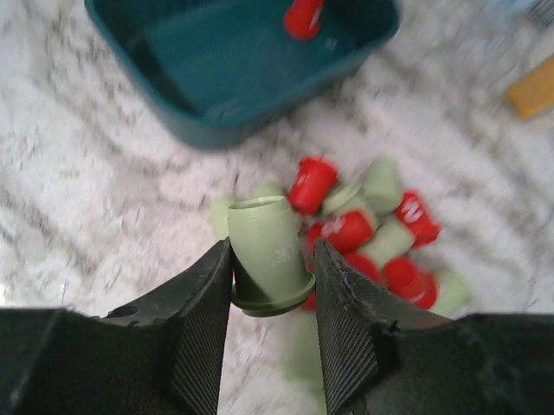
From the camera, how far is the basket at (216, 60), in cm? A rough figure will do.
32 centimetres

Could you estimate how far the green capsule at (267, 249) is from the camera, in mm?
127 millimetres

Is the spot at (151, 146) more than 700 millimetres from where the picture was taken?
no

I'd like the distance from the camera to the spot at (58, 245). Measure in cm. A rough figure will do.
24 centimetres

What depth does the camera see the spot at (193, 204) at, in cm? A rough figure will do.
27 centimetres

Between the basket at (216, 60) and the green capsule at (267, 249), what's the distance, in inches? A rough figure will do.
10 inches

